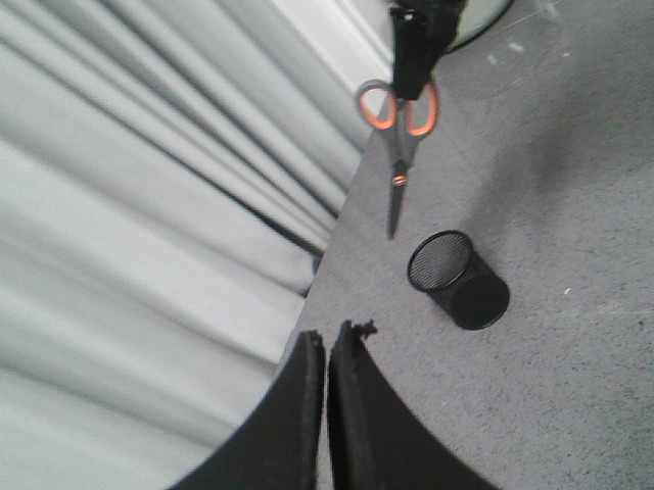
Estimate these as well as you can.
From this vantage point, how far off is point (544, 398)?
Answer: Approx. 516 mm
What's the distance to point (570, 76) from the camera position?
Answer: Approx. 801 mm
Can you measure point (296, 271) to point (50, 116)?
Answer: Approx. 477 mm
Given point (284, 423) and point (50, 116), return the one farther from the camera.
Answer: Point (50, 116)
